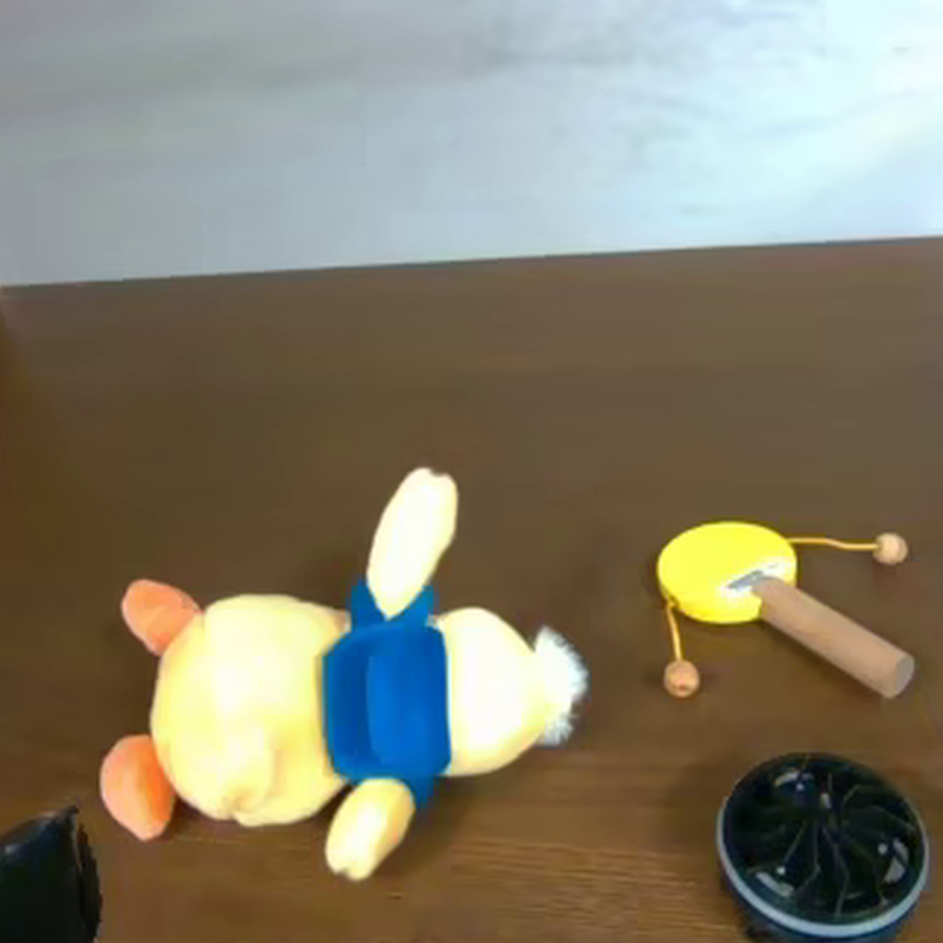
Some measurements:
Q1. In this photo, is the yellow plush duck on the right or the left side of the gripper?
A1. left

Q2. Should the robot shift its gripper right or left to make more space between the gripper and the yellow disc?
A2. left

